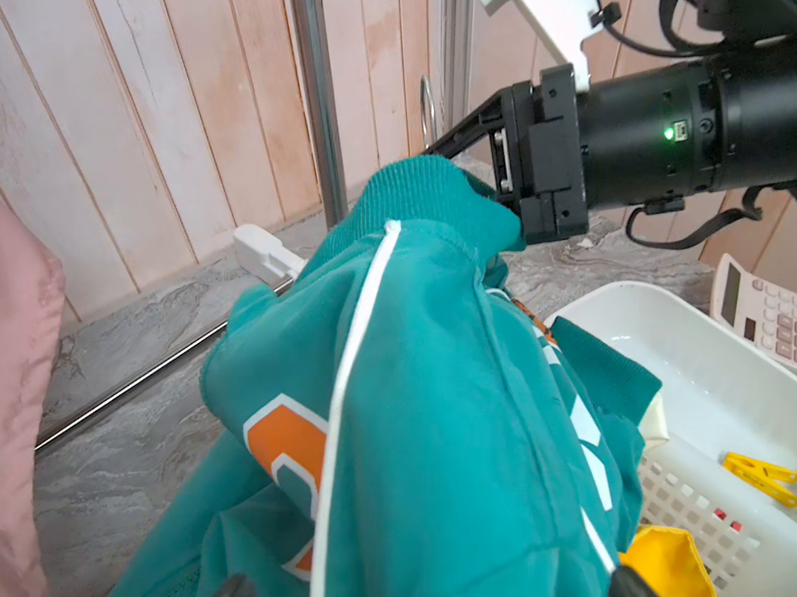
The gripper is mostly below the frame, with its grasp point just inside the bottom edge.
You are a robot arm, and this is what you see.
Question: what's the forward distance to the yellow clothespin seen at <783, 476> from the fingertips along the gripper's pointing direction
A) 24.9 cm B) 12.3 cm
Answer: A

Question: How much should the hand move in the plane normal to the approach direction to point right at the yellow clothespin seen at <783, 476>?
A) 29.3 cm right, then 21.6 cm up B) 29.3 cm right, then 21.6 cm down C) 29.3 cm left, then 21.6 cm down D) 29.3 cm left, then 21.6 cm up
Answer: B

